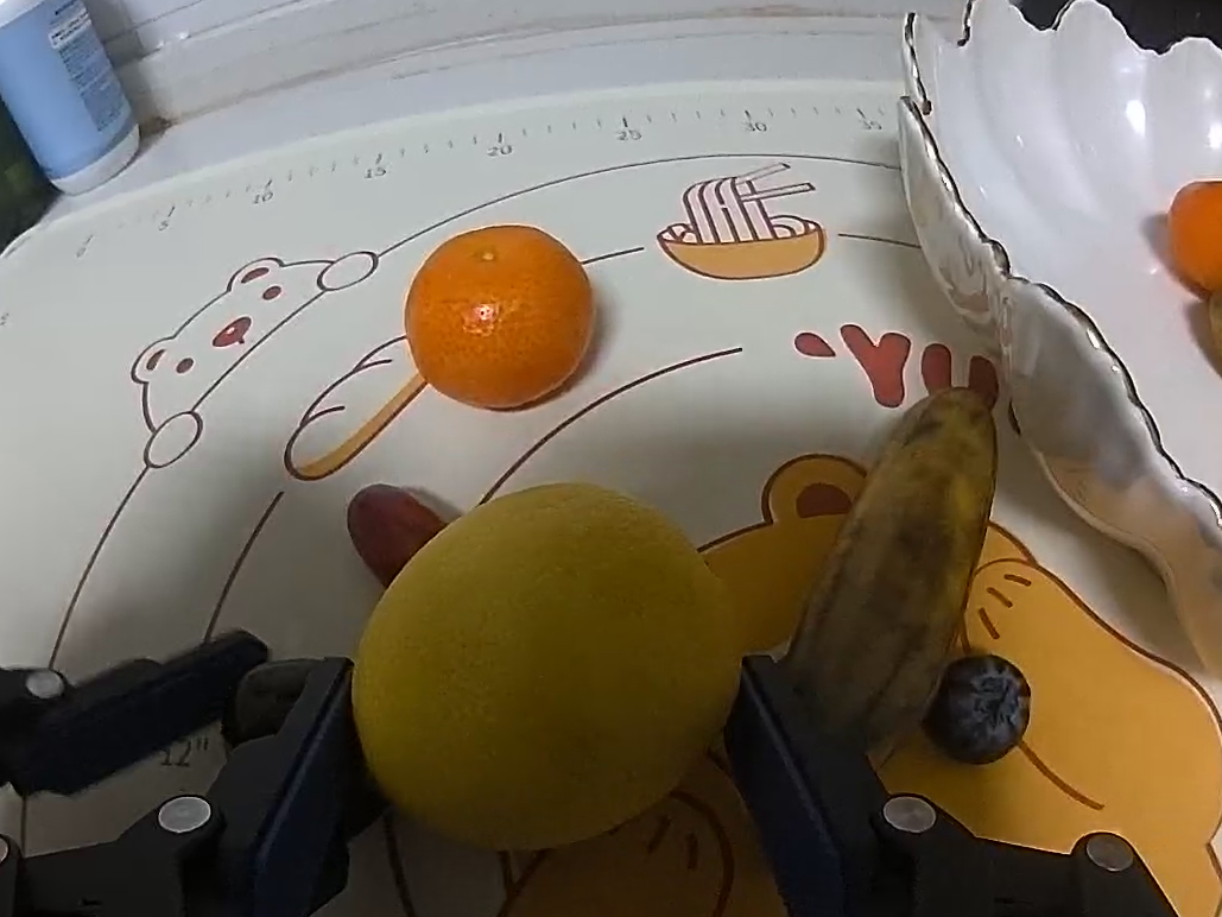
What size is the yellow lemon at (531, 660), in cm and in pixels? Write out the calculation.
Physical size ≈ 5.0 cm
Endpoints: (435, 538), (647, 807)
Apparent size = sqrt((647 - 435)^2 + (807 - 538)^2) = 342 px
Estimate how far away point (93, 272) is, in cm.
26.2
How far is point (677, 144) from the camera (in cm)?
24.7
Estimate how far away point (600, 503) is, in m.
0.105
